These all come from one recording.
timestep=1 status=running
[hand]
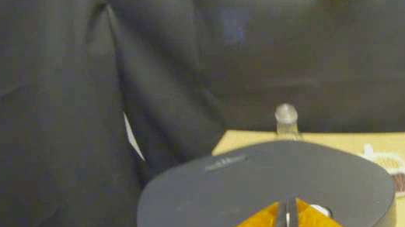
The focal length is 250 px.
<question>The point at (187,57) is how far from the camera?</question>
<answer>I'd say 75.7 cm.</answer>
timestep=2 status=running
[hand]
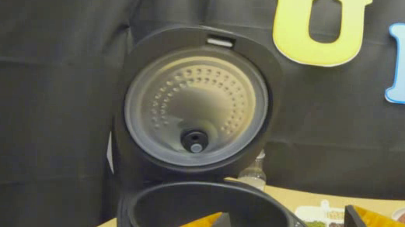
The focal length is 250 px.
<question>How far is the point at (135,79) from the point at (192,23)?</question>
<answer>About 64.0 cm, straight-line.</answer>
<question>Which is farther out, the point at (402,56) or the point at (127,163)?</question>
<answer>The farther one is the point at (402,56).</answer>
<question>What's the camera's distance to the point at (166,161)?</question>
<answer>Roughly 40.2 cm.</answer>
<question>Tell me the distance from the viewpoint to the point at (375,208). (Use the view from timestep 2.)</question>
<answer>It's roughly 60.0 cm from the lens.</answer>
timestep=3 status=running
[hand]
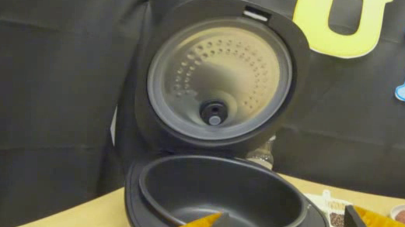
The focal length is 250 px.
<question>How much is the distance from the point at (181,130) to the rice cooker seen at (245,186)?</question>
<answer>That's roughly 15.2 cm.</answer>
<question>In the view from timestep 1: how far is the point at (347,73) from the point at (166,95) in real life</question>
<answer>57.3 cm</answer>
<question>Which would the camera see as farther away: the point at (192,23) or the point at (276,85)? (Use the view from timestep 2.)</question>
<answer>The point at (192,23) is the more distant one.</answer>
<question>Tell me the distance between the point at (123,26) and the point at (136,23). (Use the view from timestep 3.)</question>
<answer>Best guess: 6.2 cm.</answer>
